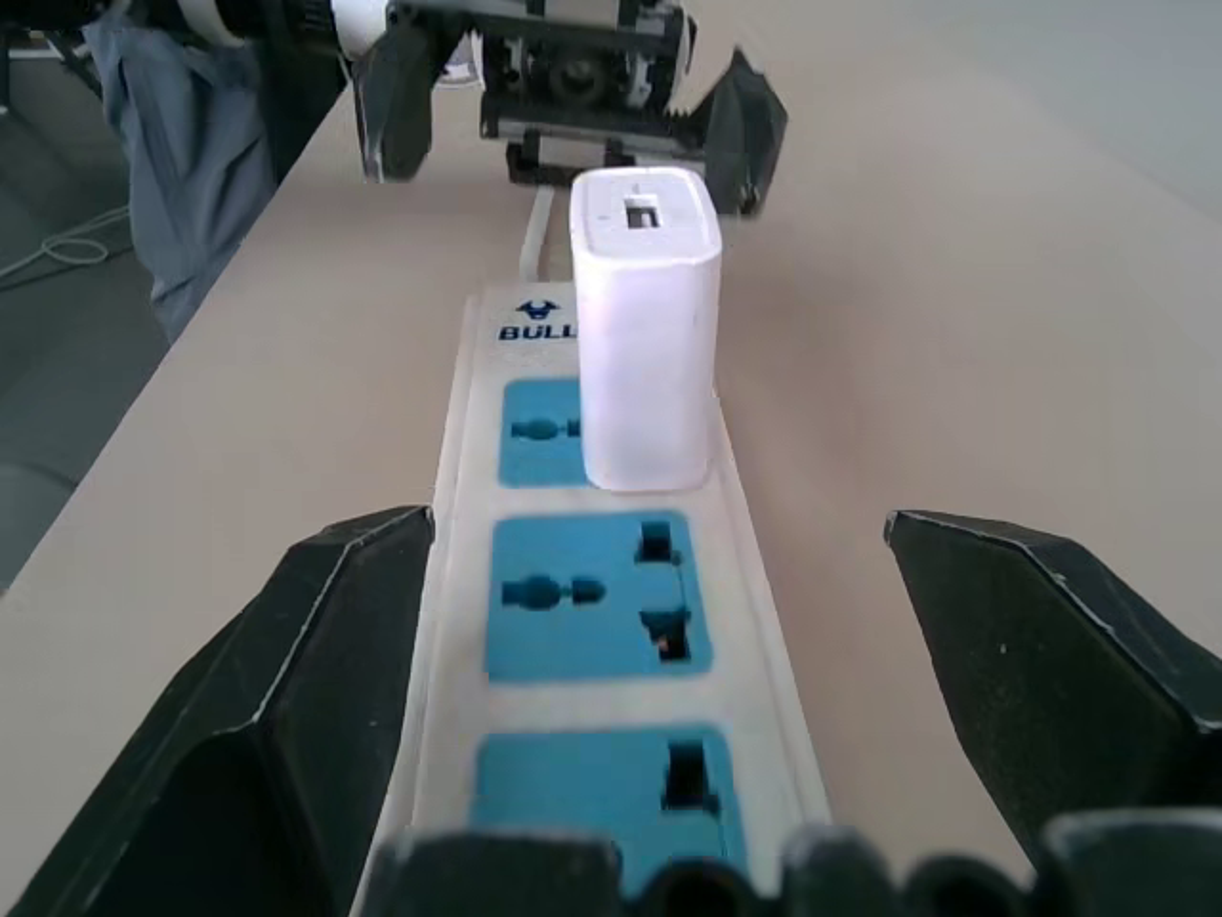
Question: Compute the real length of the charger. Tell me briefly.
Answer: Roughly 6.2 cm at its longest.

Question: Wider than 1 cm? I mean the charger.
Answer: Yes

